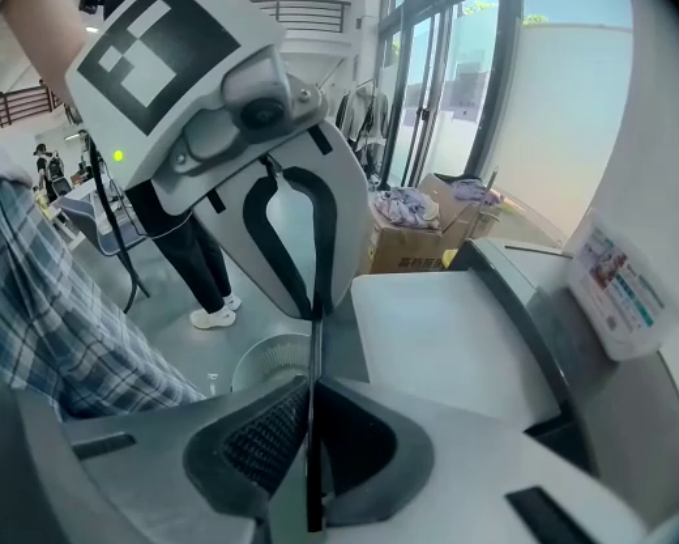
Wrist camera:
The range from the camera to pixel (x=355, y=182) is 0.107 meters.
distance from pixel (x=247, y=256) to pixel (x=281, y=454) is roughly 0.108 meters
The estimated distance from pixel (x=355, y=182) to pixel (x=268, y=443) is 0.134 meters.
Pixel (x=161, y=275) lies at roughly 1.158 meters from the camera.
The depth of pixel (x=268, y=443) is 0.059 meters.
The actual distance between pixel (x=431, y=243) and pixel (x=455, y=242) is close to 0.148 meters.
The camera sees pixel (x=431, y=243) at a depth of 1.116 meters.
